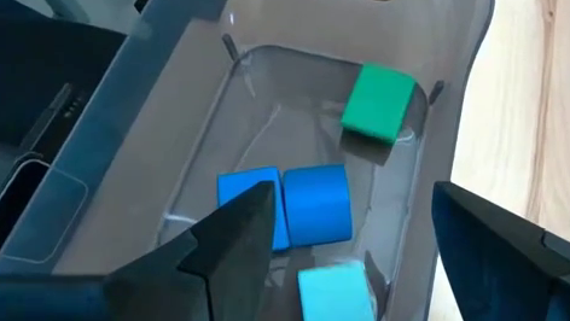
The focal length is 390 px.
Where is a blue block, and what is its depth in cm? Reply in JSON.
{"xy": [317, 203], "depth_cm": 17.7}
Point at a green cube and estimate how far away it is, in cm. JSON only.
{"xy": [376, 110], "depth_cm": 20.0}
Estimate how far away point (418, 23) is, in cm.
20.3
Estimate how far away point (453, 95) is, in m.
0.228
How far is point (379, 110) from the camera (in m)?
0.200
